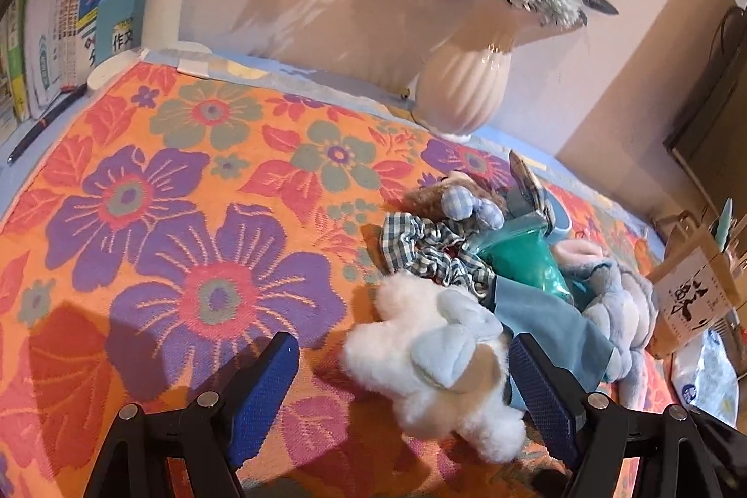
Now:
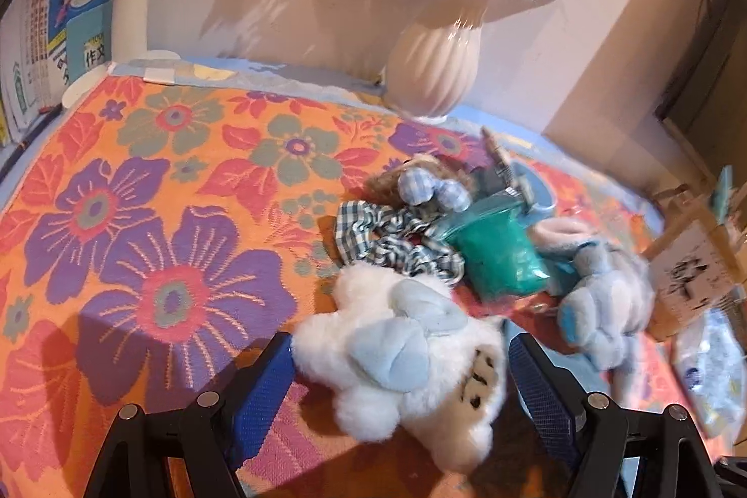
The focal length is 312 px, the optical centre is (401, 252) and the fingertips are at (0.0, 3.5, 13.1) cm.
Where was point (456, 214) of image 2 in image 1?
[491, 231]
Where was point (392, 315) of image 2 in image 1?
[445, 323]
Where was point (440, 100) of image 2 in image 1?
[469, 120]
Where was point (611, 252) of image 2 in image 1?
[623, 273]
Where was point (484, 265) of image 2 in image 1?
[515, 279]
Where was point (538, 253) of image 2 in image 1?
[560, 271]
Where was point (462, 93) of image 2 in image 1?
[489, 114]
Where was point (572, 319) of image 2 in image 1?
[589, 333]
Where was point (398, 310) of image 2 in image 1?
[450, 318]
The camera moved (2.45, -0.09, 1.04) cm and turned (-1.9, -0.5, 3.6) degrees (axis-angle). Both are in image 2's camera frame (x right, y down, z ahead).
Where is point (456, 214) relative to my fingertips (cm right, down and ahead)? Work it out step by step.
Match in image 1: (491, 231)
Lens distortion: small
Without the rotation = (491, 231) rotated by (1.9, 0.5, -3.6) degrees = (492, 215)
Shift in x = 492 - 456 = 36 px
Pixels from centre = 492 - 401 = 91 px
Depth = (focal length × move right - pixels from centre × move ahead) / shift = (312 × 2.45 - 91 × 1.04) / 36 = (764.4 - 94.64) / 36 = 669.76 / 36 = 18.6 cm
Right of the camera = (x - centre x) × depth / focal length = (456 - 401) × 18.6 / 312 = 3.3 cm
Down from the camera = (y - centre y) × depth / focal length = (214 - 252) × 18.6 / 312 = -2.3 cm
From the fingertips = (right, down, depth) - fingertips = (3.3, -2.3, 18.6) - (0.0, 3.5, 13.1) = (3.3, -5.8, 5.5) cm
Between the fingers? no
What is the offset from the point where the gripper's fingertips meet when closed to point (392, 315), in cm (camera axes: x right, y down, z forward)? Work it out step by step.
Match in image 1: (445, 323)
Lens distortion: small
Without the rotation = (445, 323) rotated by (1.9, 0.5, -3.6) degrees = (451, 309)
Shift in x = 451 - 392 = 59 px
Pixels from centre = 451 - 401 = 50 px
Depth = (focal length × move right - pixels from centre × move ahead) / shift = (312 × 2.45 - 50 × 1.04) / 59 = (764.4 - 52) / 59 = 712.4 / 59 = 12.1 cm
Right of the camera = (x - centre x) × depth / focal length = (392 - 401) × 12.1 / 312 = -0.3 cm
Down from the camera = (y - centre y) × depth / focal length = (315 - 252) × 12.1 / 312 = 2.4 cm
From the fingertips = (right, down, depth) - fingertips = (-0.3, 2.4, 12.1) - (0.0, 3.5, 13.1) = (-0.3, -1.1, -1.0) cm
Between the fingers? maybe
